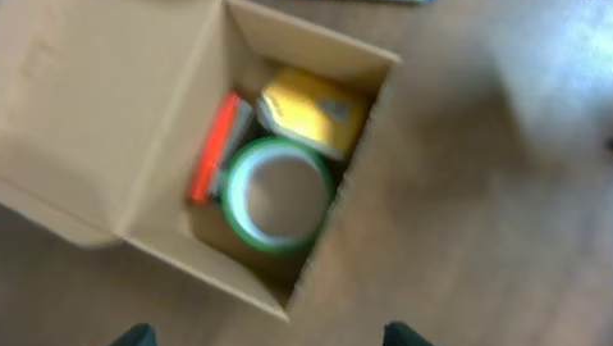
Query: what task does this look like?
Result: Probably packing or unpacking a cardboard box
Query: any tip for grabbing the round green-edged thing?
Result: Pinch its rim, keep clear of the box walls
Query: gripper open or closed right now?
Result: It looks open, with the two dark tips at the bottom edge set well apart.
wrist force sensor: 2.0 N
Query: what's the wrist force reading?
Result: 2.0 N
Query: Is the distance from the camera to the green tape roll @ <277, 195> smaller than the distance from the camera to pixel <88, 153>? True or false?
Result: False.
